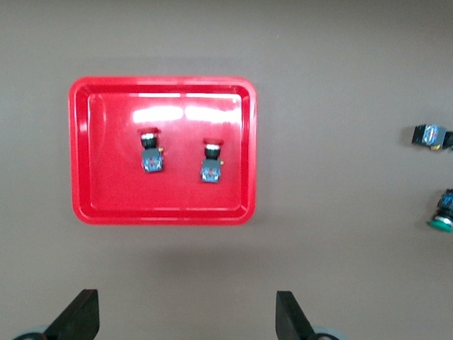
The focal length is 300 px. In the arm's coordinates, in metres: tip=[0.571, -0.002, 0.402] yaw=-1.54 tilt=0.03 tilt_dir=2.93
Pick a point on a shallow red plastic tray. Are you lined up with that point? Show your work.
Shallow red plastic tray: pixel (191, 109)
Going straight down, the gripper lands at: (203, 191)
Error right in the image ≈ -0.019 m
Error up in the image ≈ 0.151 m
Image right, in the arm's axes = (cos(yaw), sin(yaw)) = (cos(-1.54), sin(-1.54)) = (0.031, -1.000)
Image up, in the arm's axes = (-sin(yaw), cos(yaw)) = (1.000, 0.031)
Move = error right × image right + error up × image up = -0.019 × (0.031, -1.000) + 0.151 × (1.000, 0.031) = (0.150, 0.024) m
Target = tip + move = (0.571, -0.002) + (0.150, 0.024) = (0.721, 0.022) m
Length of the move = √(0.150² + 0.024²) = 0.152 m
Lined up (within 0.02 m)? 0.152 ≥ 0.02, so no
